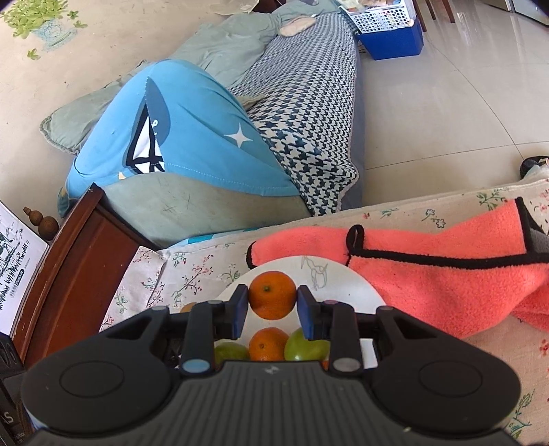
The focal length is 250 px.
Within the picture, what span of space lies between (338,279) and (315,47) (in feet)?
2.67

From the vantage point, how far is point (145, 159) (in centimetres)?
28.2

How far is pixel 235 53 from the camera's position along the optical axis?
3.077ft

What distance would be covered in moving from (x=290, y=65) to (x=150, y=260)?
24.77 inches

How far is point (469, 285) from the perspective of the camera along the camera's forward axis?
0.11m

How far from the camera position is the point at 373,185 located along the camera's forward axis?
708 mm

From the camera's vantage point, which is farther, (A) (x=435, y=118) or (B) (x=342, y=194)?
(A) (x=435, y=118)

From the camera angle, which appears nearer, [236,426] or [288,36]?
[236,426]

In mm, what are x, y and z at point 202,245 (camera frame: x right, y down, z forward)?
(-103, 22, 376)

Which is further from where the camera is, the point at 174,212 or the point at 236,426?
the point at 174,212

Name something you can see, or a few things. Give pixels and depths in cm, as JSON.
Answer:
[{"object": "white plate", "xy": [343, 285], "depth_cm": 18.2}]

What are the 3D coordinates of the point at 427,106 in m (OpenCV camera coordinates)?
(0.601, -0.477, 0.763)

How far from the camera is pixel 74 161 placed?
369mm

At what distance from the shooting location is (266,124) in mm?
327

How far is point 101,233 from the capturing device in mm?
394

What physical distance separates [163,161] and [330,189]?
275mm

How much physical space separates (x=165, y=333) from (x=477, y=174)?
754 mm

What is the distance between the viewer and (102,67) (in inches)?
28.06
